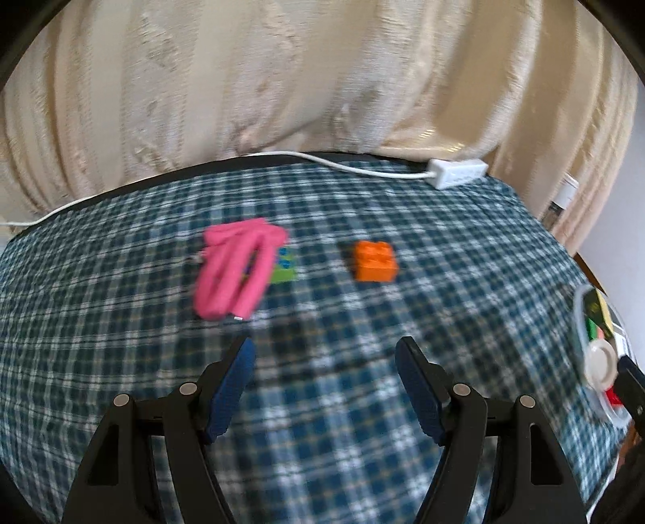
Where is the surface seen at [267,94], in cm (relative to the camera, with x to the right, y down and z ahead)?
(-8.0, -25.4, 28.0)

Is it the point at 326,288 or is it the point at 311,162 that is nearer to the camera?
the point at 326,288

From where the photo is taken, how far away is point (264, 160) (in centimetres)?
35.7

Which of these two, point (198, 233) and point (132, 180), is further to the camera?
point (132, 180)

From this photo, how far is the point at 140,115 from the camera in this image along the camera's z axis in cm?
23.1

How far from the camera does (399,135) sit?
36.8cm

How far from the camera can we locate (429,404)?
0.07m

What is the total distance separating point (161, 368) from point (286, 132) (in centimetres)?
34.7

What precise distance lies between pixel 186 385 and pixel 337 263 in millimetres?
176

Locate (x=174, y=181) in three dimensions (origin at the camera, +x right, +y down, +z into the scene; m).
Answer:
(-0.228, -0.139, 0.312)

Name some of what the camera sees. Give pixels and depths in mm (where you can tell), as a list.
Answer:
- orange brick [375,260]: 209 mm
- small green brick [285,269]: 200 mm
- checked cloth [120,342]: 149 mm
- folded pink cord [238,268]

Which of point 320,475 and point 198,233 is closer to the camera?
point 320,475

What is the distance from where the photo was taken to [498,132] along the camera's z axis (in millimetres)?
283

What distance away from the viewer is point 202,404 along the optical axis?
66 mm

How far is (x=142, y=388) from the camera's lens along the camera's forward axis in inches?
5.11

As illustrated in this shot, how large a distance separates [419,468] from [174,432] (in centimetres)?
14.9

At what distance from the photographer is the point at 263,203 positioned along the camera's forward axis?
10.96 inches

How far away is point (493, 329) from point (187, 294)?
27.9cm
